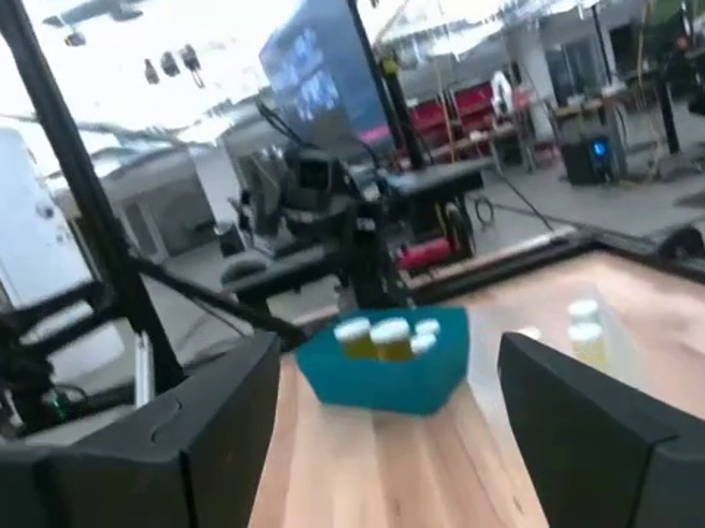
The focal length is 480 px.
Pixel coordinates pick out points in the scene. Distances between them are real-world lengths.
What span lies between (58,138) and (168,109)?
152.81 inches

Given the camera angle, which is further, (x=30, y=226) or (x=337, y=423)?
(x=30, y=226)

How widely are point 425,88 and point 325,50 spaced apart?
3.731 meters

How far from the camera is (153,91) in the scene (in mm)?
4076

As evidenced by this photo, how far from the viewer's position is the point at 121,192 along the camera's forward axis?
4.217m

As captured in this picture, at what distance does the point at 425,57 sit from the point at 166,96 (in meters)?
2.433

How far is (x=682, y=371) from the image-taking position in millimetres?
414

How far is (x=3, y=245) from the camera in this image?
3.033m

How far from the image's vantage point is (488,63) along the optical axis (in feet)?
15.287

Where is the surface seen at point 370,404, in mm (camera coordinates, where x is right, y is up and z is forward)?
(20, -154, 521)

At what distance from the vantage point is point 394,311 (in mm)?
620

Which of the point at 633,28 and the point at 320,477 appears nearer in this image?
the point at 320,477

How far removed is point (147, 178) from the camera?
4233 millimetres

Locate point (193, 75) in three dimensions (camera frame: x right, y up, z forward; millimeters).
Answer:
(-1389, 1642, 4102)

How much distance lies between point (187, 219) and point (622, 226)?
3.593 metres

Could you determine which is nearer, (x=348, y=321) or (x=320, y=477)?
(x=320, y=477)

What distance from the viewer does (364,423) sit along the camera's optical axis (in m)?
0.498

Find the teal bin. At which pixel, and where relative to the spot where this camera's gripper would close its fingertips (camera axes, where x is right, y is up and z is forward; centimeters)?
(403, 373), offset (4.1, -8.9, 36.0)
